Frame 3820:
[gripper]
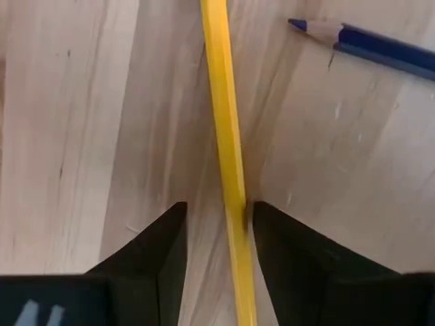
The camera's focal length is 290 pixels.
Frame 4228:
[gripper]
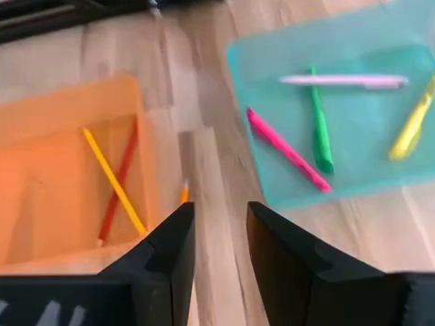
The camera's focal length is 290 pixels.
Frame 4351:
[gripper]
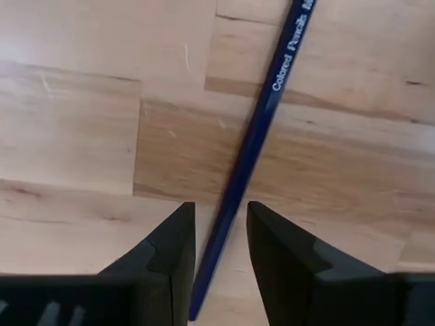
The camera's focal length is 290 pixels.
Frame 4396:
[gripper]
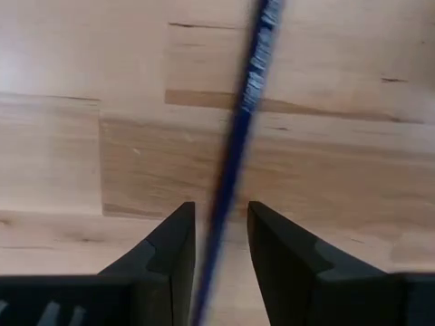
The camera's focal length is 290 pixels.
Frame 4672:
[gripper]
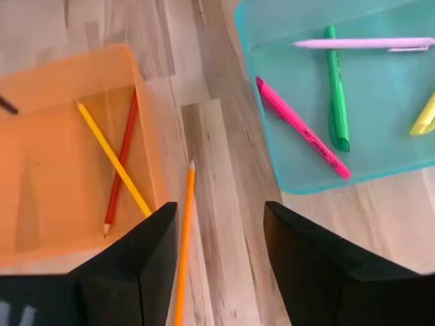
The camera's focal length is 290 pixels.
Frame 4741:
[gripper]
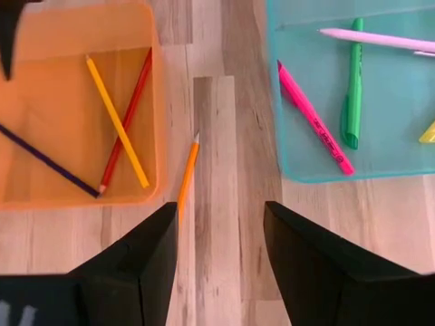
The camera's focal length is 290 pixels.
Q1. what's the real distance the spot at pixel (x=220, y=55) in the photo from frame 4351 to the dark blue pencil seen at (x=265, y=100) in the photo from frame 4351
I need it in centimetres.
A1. 2.2 centimeters.

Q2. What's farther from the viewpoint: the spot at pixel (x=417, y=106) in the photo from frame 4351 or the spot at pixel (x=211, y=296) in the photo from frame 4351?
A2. The spot at pixel (x=211, y=296) in the photo from frame 4351.

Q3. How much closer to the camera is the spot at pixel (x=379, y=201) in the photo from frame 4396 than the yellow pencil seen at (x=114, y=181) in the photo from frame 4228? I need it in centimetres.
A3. 21.7 centimeters.

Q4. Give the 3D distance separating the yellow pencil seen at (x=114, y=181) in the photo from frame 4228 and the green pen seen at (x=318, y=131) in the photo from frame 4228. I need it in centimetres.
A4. 23.9 centimeters.

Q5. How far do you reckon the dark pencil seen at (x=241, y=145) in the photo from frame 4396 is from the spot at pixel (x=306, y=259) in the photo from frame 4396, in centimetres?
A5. 5.0 centimeters.

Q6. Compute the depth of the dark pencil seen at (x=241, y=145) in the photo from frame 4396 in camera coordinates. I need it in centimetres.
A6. 10.6 centimeters.

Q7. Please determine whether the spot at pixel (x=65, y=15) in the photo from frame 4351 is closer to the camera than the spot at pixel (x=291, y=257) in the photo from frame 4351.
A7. No.

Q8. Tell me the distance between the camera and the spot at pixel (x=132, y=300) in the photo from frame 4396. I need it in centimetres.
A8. 3.4 centimeters.

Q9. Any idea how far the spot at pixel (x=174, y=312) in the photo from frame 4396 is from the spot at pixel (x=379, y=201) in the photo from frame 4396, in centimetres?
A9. 9.3 centimeters.

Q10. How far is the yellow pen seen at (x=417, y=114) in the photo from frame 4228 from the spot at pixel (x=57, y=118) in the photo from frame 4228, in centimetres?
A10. 42.1 centimeters.

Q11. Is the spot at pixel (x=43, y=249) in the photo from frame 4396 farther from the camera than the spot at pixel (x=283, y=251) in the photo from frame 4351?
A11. Yes.

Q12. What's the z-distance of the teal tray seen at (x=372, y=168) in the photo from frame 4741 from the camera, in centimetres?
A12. 30.4 centimeters.

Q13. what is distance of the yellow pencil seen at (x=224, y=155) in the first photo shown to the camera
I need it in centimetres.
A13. 10.1 centimeters.

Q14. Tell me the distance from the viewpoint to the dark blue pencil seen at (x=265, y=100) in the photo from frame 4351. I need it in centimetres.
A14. 10.6 centimeters.

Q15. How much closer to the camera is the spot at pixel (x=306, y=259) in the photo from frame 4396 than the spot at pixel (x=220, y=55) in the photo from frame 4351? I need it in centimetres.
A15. 3.8 centimeters.

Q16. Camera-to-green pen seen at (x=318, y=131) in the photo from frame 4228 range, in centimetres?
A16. 33.6 centimeters.

